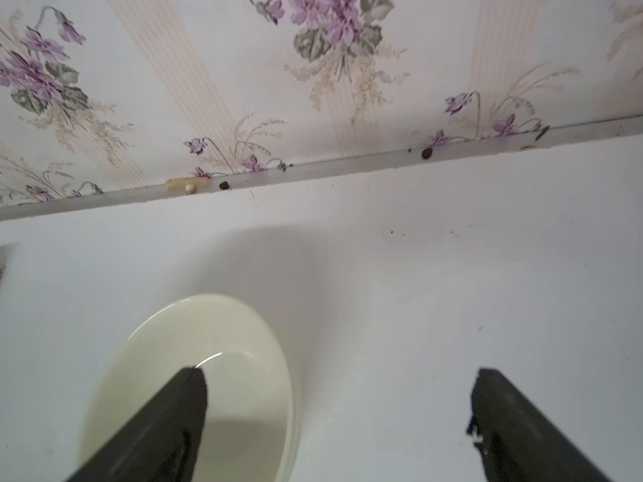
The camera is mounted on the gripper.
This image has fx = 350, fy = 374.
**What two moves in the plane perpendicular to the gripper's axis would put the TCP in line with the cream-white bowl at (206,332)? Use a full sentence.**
The sideways and vertical offset from the gripper's axis to the cream-white bowl at (206,332) is 8.3 centimeters to the left and 8.8 centimeters down.

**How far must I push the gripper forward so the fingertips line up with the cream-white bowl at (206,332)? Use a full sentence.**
Along the gripper's pointing direction, the cream-white bowl at (206,332) lies ahead of the fingertips by 9.9 centimeters.

